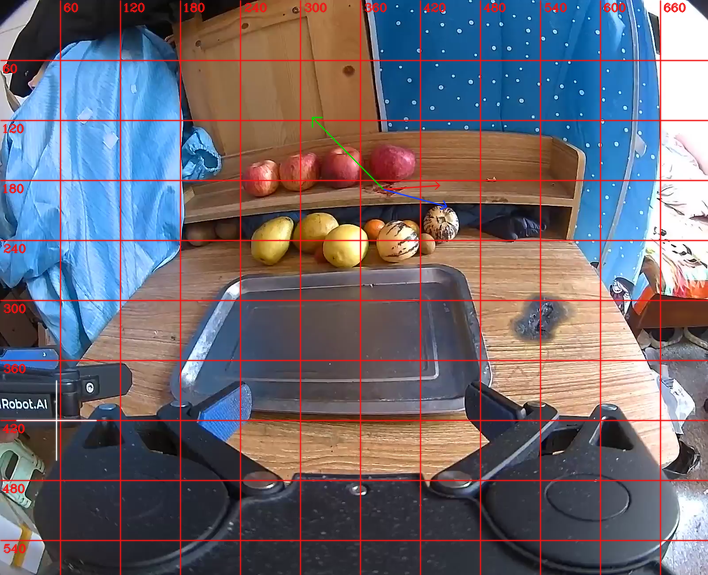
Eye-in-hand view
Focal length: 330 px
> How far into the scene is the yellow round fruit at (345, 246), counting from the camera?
40.1 cm
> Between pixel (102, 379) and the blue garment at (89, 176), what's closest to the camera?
pixel (102, 379)
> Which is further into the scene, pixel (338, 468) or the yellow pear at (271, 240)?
the yellow pear at (271, 240)
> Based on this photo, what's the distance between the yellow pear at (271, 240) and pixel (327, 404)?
26.3 cm
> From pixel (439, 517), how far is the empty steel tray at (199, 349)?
34.1 cm
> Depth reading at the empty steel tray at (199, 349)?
33.1 cm
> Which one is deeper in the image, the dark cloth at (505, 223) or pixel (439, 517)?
the dark cloth at (505, 223)
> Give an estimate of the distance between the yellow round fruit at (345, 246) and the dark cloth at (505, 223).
23.2 cm
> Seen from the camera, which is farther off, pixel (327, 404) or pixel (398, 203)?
pixel (398, 203)
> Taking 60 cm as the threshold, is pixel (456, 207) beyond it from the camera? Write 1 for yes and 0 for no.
0
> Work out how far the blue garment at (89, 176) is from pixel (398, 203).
47.7 cm
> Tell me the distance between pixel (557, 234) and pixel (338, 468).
44.4 cm
